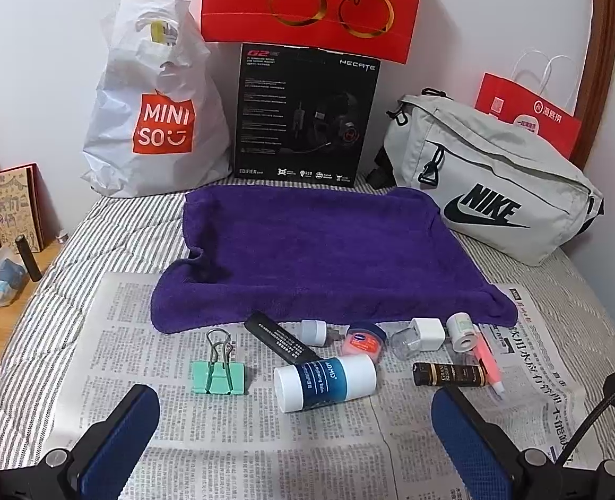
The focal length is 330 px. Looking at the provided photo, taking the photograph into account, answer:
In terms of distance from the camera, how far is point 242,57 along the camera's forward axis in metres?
0.421

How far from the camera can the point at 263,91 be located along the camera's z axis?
460mm

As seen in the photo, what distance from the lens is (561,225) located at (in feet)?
1.366

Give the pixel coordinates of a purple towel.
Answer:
(322, 256)

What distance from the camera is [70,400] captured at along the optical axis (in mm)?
198

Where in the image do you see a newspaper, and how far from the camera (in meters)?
[248,482], 0.173 meters

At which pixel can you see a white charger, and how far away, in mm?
[425,334], 287 mm

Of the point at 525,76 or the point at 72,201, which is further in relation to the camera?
the point at 72,201

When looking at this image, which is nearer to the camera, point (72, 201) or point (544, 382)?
point (544, 382)

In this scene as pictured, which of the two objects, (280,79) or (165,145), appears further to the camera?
(280,79)

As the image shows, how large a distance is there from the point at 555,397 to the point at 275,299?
12.47 inches

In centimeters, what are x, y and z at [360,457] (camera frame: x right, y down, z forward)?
(4.0, 14.9, 20.1)

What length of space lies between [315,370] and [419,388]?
10.9 cm

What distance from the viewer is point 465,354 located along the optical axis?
30.4 cm

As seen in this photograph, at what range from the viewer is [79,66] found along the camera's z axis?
1.498ft

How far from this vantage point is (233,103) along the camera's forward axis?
1.640ft

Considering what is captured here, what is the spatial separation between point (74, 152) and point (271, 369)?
0.646 m

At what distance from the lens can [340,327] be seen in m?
0.313

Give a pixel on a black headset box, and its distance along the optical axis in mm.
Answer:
(305, 118), 493 mm

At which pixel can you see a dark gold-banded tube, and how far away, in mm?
[445, 373], 268 mm

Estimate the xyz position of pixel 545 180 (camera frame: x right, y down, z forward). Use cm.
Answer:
(38.3, -12.7, 41.8)

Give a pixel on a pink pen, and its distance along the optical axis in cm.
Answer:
[489,363], 28.2 cm

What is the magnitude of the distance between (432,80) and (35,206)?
901mm
